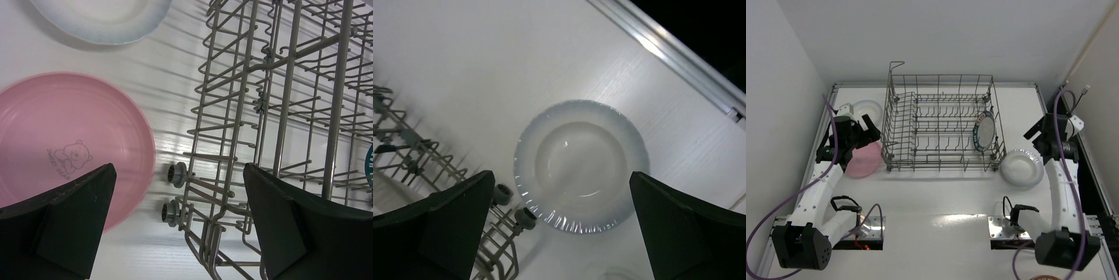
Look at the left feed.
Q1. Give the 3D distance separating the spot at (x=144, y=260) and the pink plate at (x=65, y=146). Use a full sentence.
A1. distance from the spot at (x=144, y=260) to the pink plate at (x=65, y=146) is roughly 19 centimeters

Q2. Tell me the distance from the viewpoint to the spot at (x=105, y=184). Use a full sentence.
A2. The estimated depth of the spot at (x=105, y=184) from the camera is 13 centimeters.

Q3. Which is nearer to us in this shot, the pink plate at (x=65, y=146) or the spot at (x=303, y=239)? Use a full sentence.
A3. Between the pink plate at (x=65, y=146) and the spot at (x=303, y=239), the one more in the foreground is the spot at (x=303, y=239).

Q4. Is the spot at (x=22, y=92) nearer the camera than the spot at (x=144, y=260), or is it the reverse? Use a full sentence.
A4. Of the spot at (x=22, y=92) and the spot at (x=144, y=260), the camera is closer to the spot at (x=22, y=92).

